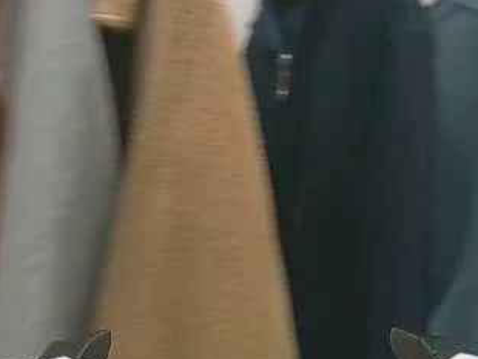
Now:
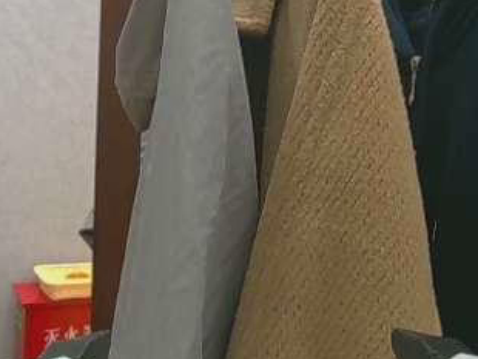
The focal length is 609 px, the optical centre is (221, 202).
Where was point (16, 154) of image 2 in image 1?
out of view
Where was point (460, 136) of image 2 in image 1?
[315, 128]
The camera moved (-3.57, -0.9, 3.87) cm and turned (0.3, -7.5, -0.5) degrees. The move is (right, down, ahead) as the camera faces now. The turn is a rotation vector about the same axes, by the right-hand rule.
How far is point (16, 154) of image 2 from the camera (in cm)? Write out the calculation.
In image 1: out of view, so can't triangulate
Estimated depth ≈ 191.2 cm
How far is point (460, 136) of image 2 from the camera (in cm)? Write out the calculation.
In image 1: (315, 128)
Lens distortion: small
Corrected for the turn = (315, 128) rotated by (-0.3, 7.5, 0.5) degrees = (399, 130)
Shift in x = 399 - 460 = -61 px
Pixels from centre = 399 - 221 = 178 px
Depth = (focal length × move right - pixels from centre × move ahead) / shift = (609 × (-3.57) - 178 × 3.87) / (-61) = (-2174.13 - 688.86) / (-61) = -2862.99 / (-61) = 46.9 cm
